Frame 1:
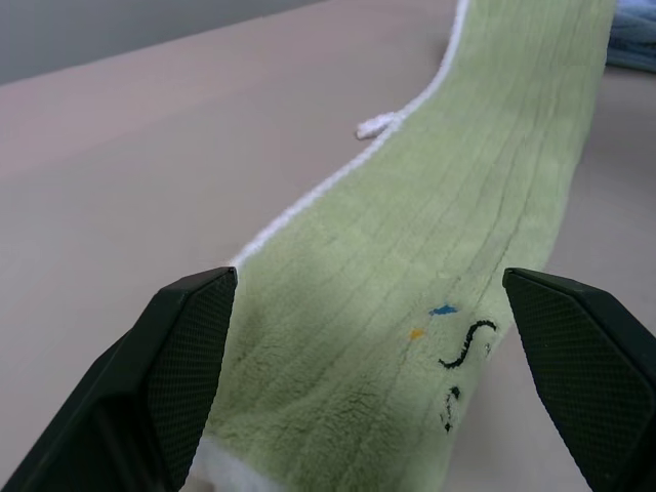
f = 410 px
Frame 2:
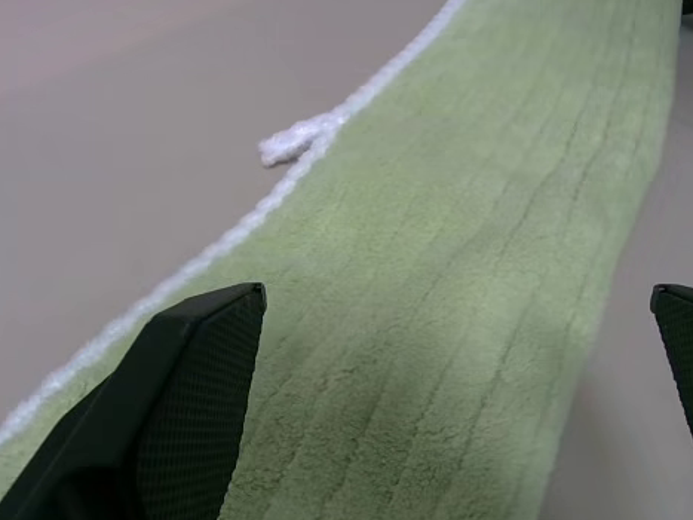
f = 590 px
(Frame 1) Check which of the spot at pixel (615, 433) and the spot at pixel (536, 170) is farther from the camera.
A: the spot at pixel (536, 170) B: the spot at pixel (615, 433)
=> A
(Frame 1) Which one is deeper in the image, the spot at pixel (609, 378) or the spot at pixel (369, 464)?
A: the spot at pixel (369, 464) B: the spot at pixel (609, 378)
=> A
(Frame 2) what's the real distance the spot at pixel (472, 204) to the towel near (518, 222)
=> 0.7 inches
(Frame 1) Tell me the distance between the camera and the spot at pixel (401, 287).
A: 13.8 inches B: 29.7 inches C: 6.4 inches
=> C
